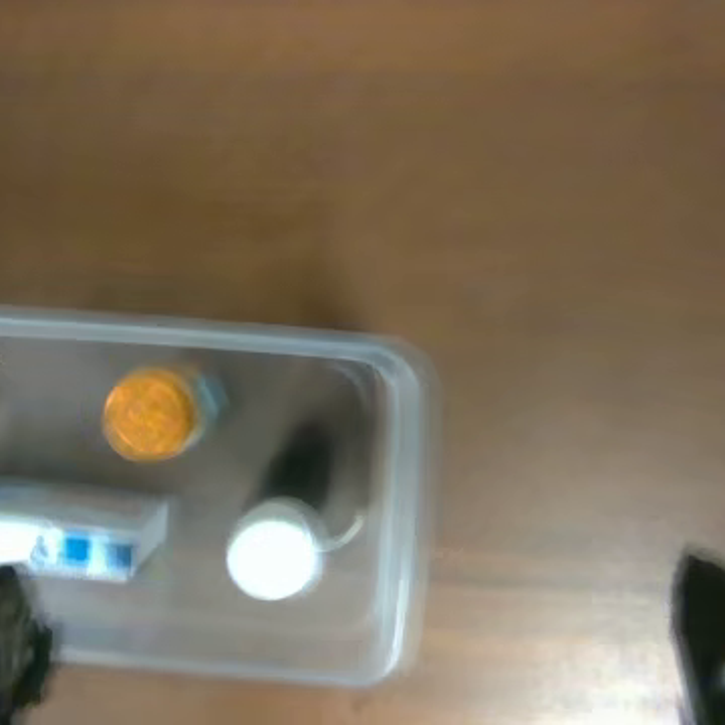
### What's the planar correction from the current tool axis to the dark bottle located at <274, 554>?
You'd move 2.0 cm to the left and 8.7 cm down.

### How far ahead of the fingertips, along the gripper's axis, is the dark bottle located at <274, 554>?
Around 10.9 cm to go.

